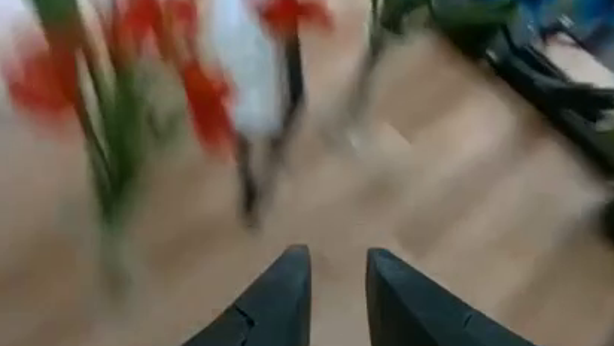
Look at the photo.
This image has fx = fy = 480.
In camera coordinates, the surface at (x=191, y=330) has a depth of 37.9cm.
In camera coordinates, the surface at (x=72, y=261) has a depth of 37.9cm.
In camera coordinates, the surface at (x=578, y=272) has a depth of 52.4cm.
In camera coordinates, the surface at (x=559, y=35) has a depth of 71.8cm.
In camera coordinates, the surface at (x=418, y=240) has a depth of 48.4cm.
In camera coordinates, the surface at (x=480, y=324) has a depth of 7.1cm.
